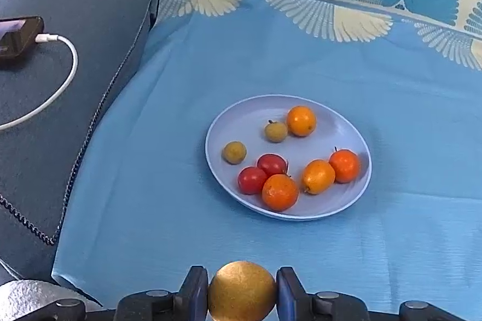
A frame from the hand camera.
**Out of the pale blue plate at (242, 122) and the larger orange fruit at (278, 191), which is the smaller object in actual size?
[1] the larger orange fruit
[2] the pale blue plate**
1

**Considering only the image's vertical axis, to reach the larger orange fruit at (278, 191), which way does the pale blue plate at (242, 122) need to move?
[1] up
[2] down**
2

